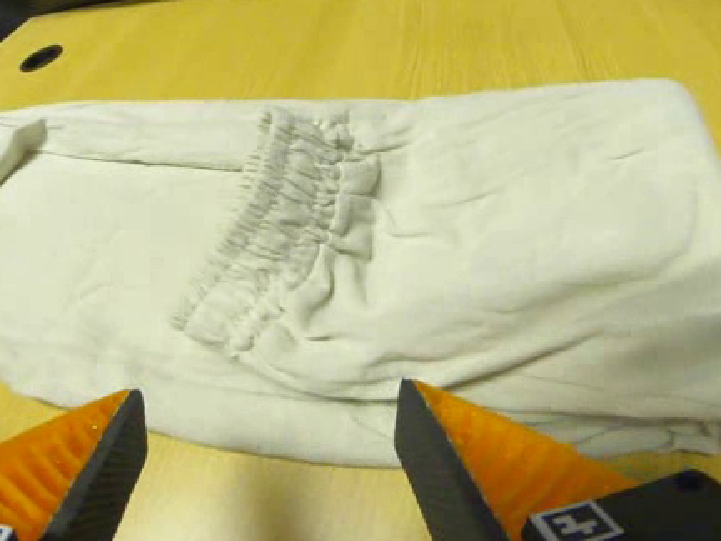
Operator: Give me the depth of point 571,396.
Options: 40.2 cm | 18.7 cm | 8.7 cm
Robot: 18.7 cm
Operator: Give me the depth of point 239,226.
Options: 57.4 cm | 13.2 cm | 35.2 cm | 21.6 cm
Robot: 21.6 cm
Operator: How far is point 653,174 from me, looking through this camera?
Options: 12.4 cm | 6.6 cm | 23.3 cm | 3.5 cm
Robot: 23.3 cm
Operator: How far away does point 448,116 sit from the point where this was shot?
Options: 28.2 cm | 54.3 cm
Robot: 28.2 cm
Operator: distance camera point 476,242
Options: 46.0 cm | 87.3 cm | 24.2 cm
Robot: 24.2 cm
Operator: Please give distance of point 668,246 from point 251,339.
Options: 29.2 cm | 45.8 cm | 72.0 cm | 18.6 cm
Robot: 18.6 cm
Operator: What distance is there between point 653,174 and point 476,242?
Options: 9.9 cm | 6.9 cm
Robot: 9.9 cm
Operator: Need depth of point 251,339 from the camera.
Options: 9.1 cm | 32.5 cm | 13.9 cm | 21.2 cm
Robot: 21.2 cm
